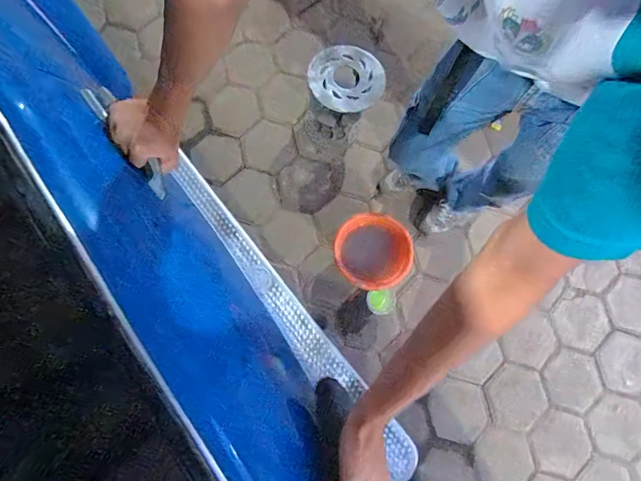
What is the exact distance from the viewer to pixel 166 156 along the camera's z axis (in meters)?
0.526

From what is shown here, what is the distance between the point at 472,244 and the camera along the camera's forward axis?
128.8cm

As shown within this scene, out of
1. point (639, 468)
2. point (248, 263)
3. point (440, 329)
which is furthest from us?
point (639, 468)

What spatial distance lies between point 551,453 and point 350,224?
97.5cm

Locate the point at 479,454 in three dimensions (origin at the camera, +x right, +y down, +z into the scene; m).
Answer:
(0.496, 0.669, 1.155)

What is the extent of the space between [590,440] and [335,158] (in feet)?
4.109

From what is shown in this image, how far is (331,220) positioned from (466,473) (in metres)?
0.907

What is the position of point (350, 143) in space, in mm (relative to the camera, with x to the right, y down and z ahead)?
(110, -350, 1338)

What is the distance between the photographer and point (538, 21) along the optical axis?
0.778ft

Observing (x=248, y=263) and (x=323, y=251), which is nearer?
(x=248, y=263)

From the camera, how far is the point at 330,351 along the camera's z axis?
3.364 feet

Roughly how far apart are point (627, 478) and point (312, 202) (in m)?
1.332

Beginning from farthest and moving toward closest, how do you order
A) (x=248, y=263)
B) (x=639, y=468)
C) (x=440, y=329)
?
(x=639, y=468) > (x=248, y=263) > (x=440, y=329)

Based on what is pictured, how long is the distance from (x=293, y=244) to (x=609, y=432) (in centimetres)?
120.3

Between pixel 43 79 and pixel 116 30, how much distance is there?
72.0 cm

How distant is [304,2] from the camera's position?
4.463 ft

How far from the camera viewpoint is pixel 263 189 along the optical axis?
1303 mm

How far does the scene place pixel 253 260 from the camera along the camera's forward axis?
1050 mm

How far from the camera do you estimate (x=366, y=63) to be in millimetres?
1105

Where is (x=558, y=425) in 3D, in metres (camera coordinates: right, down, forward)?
(0.779, 0.605, 1.207)

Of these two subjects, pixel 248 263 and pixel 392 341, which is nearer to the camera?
pixel 248 263

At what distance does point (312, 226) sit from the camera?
1312 millimetres

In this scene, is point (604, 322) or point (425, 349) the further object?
point (604, 322)
